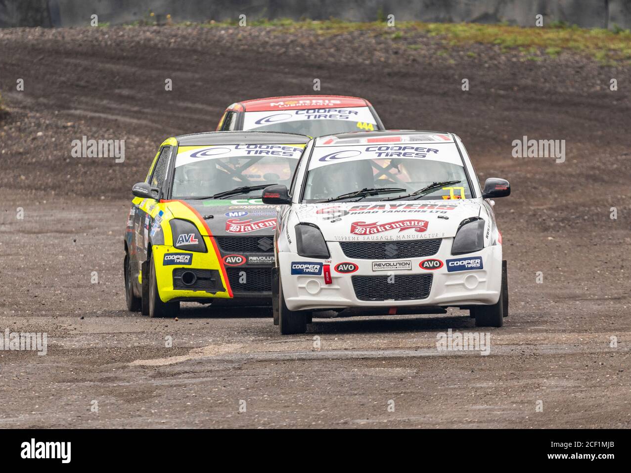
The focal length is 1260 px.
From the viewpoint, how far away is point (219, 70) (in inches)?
1315

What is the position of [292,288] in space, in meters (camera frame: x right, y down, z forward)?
(-0.19, 0.43, 10.34)

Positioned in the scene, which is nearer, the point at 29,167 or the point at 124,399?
the point at 124,399

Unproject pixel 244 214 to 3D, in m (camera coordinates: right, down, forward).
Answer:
(-0.69, -0.22, 12.23)

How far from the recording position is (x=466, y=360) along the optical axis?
896 cm

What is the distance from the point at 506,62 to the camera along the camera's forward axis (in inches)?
1378

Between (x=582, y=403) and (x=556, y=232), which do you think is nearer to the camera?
(x=582, y=403)

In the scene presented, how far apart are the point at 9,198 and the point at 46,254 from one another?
273 inches

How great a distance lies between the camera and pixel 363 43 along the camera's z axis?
3590 centimetres

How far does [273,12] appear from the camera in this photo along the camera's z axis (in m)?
38.3

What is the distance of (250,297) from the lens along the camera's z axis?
39.2 feet

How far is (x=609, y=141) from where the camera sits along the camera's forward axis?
29.2 m

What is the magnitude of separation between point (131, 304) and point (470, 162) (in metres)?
4.26

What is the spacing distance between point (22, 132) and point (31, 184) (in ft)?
10.6

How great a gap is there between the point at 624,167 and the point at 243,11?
51.0ft

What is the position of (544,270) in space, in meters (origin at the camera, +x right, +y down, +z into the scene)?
(3.09, 0.46, 17.03)

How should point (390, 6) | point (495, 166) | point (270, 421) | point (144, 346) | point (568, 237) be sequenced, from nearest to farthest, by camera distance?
1. point (270, 421)
2. point (144, 346)
3. point (568, 237)
4. point (495, 166)
5. point (390, 6)

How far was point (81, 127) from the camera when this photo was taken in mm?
30040

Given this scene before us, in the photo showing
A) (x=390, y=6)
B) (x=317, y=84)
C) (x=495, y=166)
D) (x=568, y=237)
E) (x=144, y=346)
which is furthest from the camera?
(x=390, y=6)

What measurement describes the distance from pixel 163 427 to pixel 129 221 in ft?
24.4

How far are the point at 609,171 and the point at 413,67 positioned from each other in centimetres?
912

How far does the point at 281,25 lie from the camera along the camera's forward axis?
37877 mm

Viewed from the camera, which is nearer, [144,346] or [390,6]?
[144,346]
